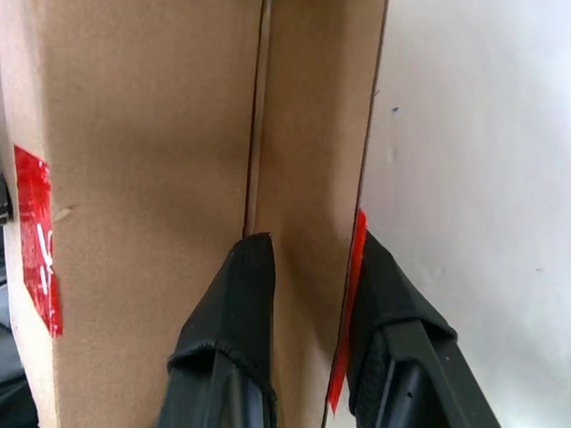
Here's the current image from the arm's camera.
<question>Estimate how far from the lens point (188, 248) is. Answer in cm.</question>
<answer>9 centimetres</answer>
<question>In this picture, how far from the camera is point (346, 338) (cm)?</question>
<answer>7 centimetres</answer>
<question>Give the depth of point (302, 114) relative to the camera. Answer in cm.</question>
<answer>8 centimetres</answer>
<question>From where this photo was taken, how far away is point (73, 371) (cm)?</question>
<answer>9 centimetres</answer>
